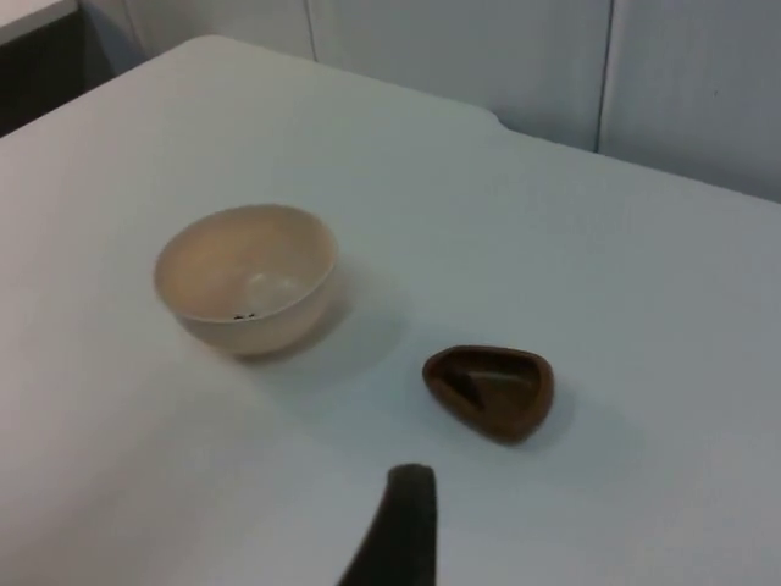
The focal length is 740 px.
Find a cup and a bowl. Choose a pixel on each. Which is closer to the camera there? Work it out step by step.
Cup: pixel (488, 391), depth ≈ 53.8 cm
Bowl: pixel (244, 275), depth ≈ 65.0 cm
Depths: 53.8 < 65.0
Closer: cup
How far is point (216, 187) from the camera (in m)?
0.786
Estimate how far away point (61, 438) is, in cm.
55.3
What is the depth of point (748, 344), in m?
0.566
